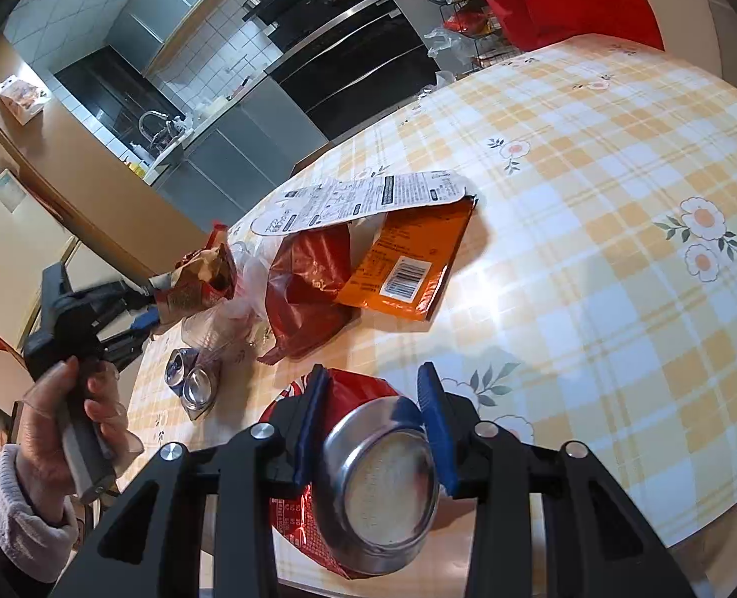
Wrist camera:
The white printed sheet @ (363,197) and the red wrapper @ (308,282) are 80 mm apart.
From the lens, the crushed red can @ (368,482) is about 84 mm away.
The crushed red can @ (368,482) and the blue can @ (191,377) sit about 304 mm from each other.
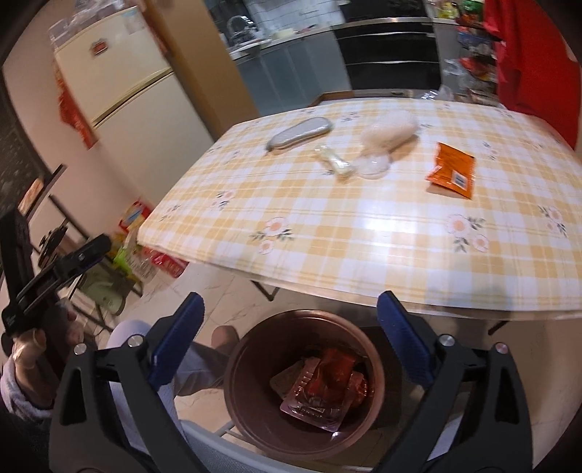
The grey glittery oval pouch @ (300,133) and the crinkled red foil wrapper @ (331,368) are 504 mm apart.
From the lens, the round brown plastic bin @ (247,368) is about 358 mm away.
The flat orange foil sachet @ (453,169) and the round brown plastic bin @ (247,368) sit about 493 mm from each other.
